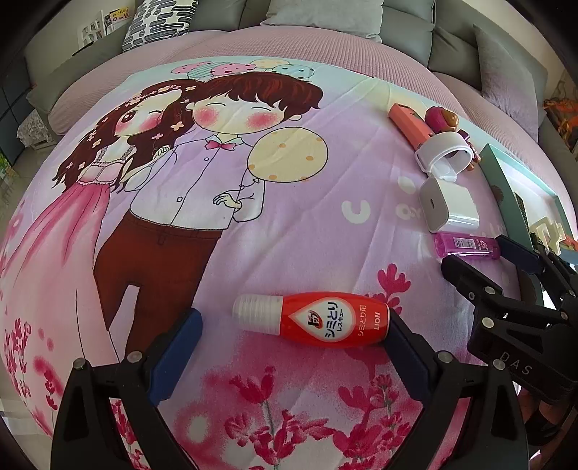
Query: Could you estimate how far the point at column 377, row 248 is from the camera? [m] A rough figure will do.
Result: 0.13
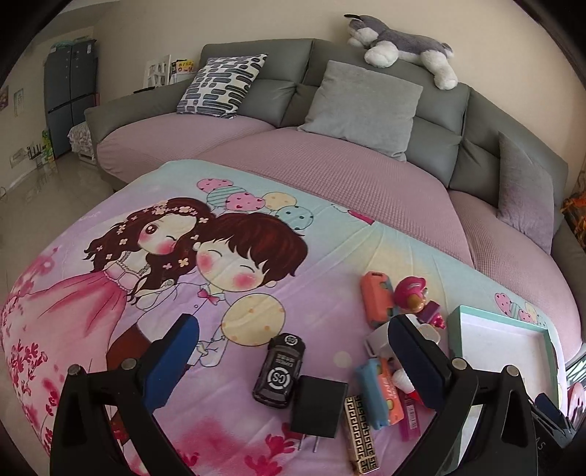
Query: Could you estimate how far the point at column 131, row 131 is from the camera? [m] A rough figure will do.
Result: 0.70
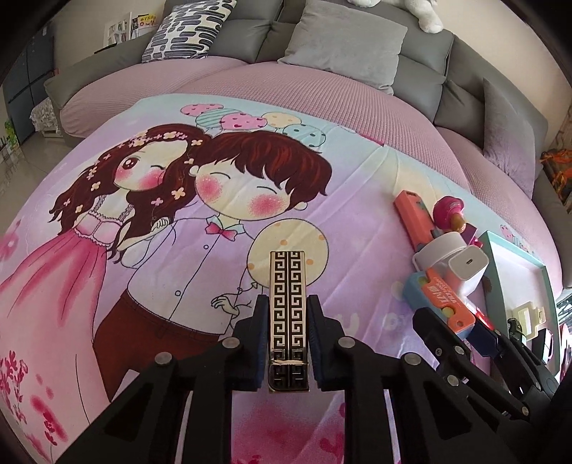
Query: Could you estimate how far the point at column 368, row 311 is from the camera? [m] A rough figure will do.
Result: 0.15
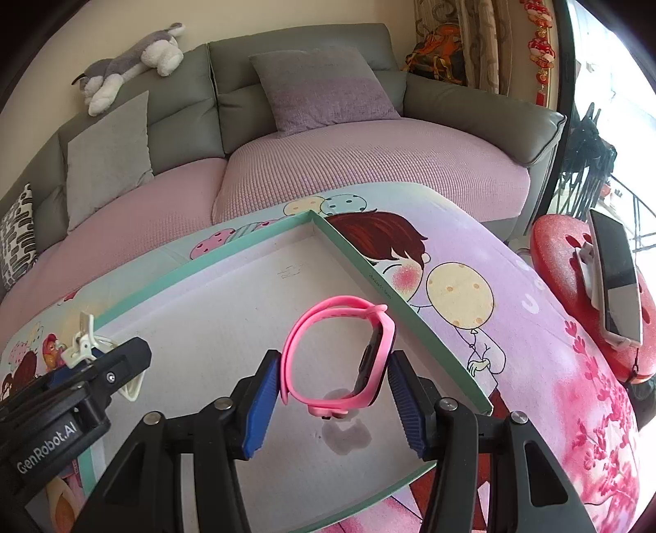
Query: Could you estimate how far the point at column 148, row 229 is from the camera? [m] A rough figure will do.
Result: 0.37
